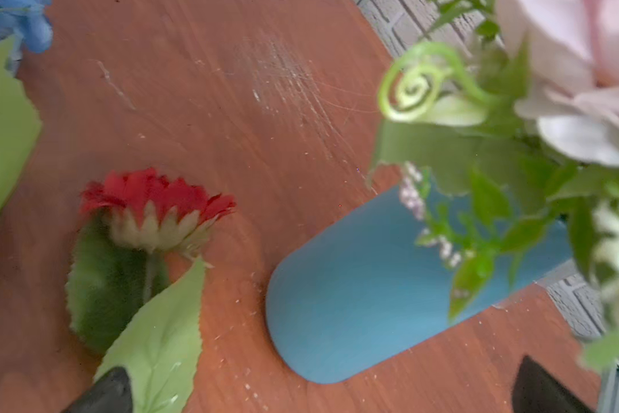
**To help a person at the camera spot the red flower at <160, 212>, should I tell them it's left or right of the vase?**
left

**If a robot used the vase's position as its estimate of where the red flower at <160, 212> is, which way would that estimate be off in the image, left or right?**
right

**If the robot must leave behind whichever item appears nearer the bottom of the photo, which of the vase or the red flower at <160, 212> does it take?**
the red flower

